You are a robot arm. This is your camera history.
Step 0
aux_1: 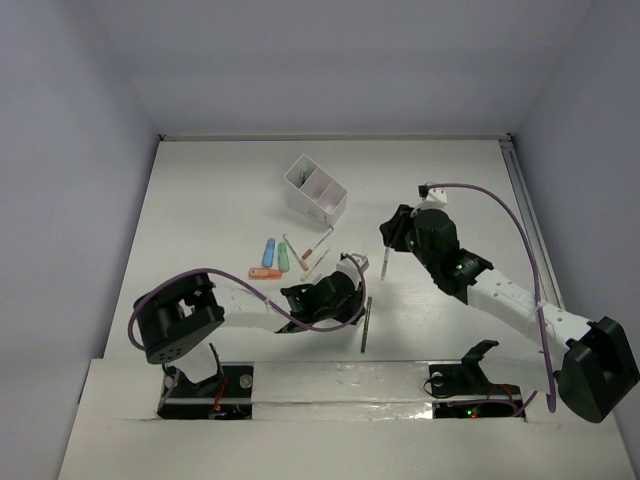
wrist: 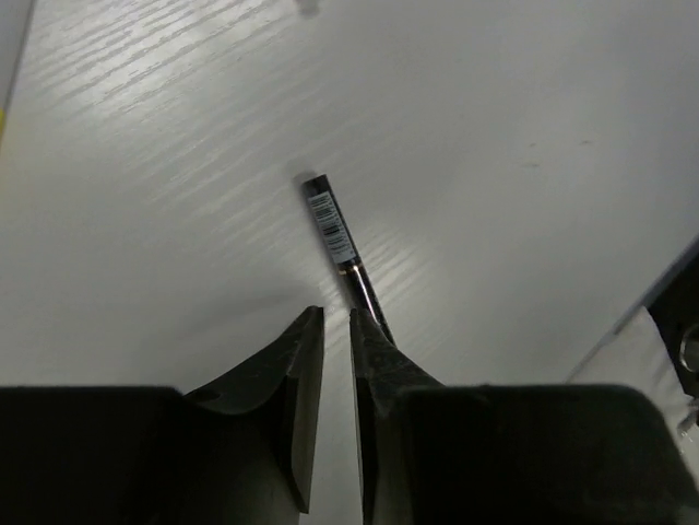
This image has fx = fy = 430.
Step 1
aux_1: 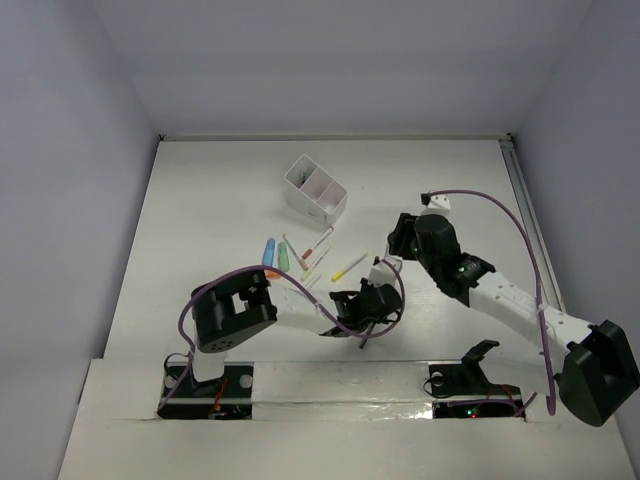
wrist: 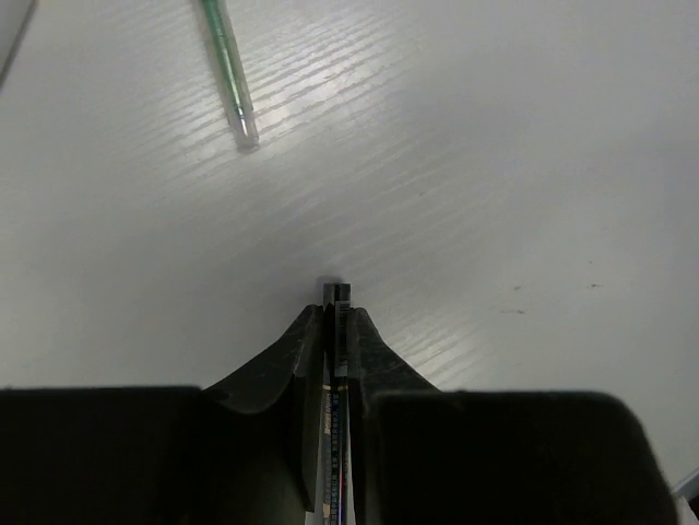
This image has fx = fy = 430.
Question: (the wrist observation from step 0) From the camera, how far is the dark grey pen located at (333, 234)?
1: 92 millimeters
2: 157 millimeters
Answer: 2

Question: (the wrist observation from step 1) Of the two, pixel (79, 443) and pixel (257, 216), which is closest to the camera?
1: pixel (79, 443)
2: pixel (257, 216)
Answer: 1

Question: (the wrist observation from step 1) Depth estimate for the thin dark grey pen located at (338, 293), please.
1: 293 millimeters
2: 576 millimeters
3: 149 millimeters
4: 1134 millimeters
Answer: 3

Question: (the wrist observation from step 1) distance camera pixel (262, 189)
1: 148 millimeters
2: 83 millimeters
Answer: 1

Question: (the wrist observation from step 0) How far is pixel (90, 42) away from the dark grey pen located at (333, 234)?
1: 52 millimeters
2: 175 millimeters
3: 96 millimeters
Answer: 3

